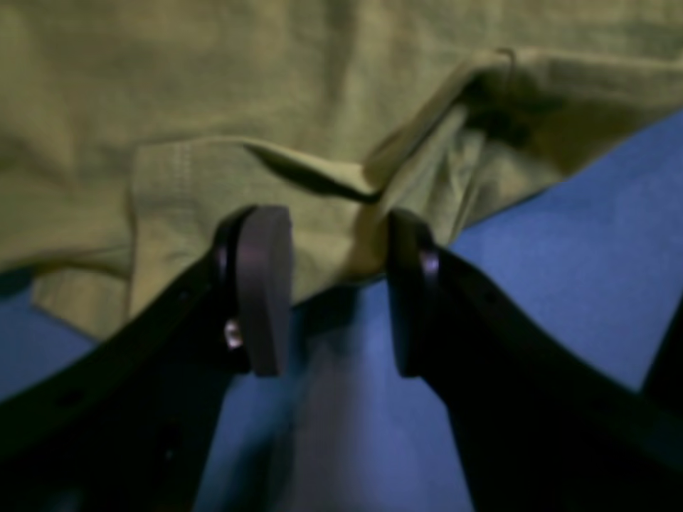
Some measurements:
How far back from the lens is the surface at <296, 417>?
13.9 centimetres
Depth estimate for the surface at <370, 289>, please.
13.3 centimetres
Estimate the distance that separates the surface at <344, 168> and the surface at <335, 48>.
4.4 centimetres
